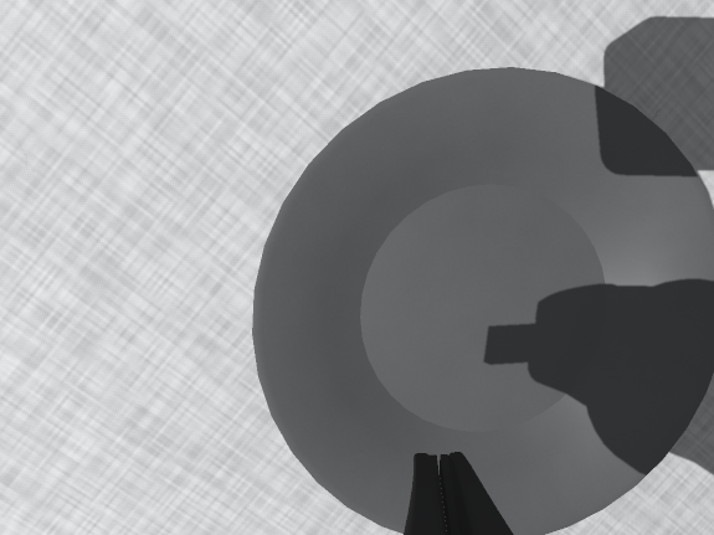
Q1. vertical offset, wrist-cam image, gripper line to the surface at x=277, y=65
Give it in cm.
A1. up by 6.0 cm

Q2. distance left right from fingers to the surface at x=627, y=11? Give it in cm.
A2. right by 7.4 cm

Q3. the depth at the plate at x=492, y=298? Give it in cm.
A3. 21.7 cm

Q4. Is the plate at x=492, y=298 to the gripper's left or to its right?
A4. right

